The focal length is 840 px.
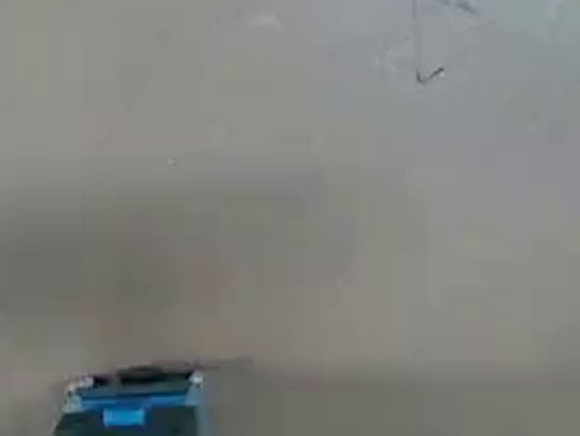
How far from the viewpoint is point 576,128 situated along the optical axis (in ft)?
0.63

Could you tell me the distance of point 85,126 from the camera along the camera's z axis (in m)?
0.19

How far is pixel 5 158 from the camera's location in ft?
0.62

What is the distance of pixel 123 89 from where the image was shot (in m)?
0.19

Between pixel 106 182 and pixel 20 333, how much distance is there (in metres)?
0.04

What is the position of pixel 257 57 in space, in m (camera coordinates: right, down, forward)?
(-0.008, -0.036, 0.188)

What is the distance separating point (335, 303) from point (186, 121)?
0.176 feet

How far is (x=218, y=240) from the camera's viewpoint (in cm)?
19.3

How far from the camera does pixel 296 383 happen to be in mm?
198

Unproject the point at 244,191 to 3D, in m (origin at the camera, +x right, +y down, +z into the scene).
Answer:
(-0.011, -0.006, 0.192)

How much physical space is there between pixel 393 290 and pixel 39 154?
87 mm

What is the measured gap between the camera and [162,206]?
0.19 metres

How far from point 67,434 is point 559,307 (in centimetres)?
11.2

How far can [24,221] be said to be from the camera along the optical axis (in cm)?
19.0

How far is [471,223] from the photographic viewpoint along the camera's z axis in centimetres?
19.5

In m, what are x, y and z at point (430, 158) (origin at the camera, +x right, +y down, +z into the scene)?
(0.030, -0.013, 0.193)

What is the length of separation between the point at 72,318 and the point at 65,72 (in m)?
0.06

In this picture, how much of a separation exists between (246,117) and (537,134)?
6.3cm
